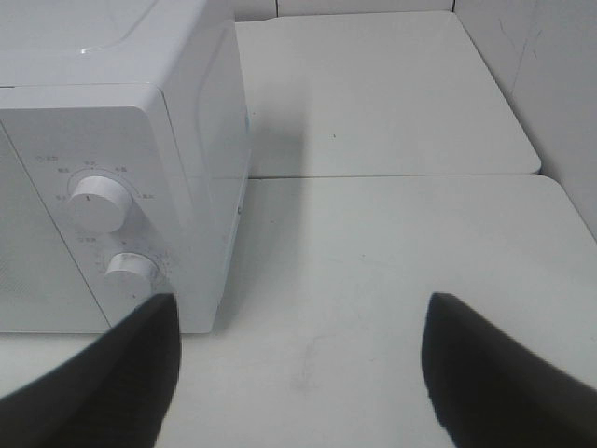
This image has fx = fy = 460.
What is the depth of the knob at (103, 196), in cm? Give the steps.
Physical size ≈ 3.9 cm
Edge pixels: (87, 228), (112, 179)
Apparent size = √((112 - 87)² + (228 - 179)²) = 55 px
Distance = focal length · physical size / apparent size = 460 · 3.9 / 55 = 32.6 cm
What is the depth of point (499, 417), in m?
0.08
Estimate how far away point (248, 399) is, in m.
0.40
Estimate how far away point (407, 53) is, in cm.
88.8
